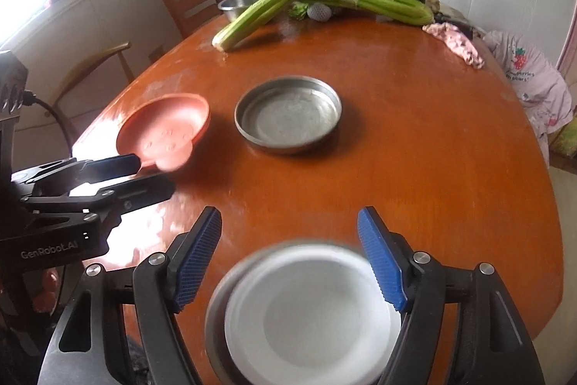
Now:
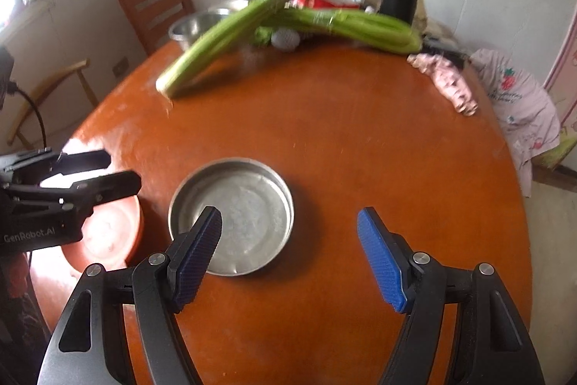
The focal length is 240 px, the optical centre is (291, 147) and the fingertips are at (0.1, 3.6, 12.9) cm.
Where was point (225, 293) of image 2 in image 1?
[282, 168]
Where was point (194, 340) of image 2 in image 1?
[249, 216]
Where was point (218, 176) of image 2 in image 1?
[274, 92]
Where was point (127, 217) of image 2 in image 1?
[192, 121]
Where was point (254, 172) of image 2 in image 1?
[305, 88]
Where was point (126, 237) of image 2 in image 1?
[190, 134]
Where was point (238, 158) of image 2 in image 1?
[291, 77]
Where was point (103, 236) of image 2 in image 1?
[163, 140]
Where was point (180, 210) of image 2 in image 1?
[242, 114]
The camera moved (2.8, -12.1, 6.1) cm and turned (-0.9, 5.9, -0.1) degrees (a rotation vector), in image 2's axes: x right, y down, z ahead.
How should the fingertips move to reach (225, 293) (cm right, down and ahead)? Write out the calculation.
Match in image 1: (282, 168)
Lens distortion: too large to triangulate
Estimated depth ≈ 19.5 cm
Right of the camera ≈ -6.5 cm
Down from the camera ≈ 14.3 cm
From the fingertips = (right, down, depth) - fingertips = (-6.5, 14.3, 19.5) - (0.1, 3.6, 12.9) = (-6.6, 10.7, 6.6) cm
If I closed now, would that point be between the fingertips? no
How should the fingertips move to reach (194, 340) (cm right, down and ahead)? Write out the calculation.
Match in image 1: (249, 216)
Lens distortion: too large to triangulate
Estimated depth ≈ 15.9 cm
Right of the camera ≈ -9.3 cm
Down from the camera ≈ 18.5 cm
From the fingertips = (right, down, depth) - fingertips = (-9.3, 18.5, 15.9) - (0.1, 3.6, 12.9) = (-9.4, 14.9, 3.0) cm
If I closed now, would that point be between the fingertips? no
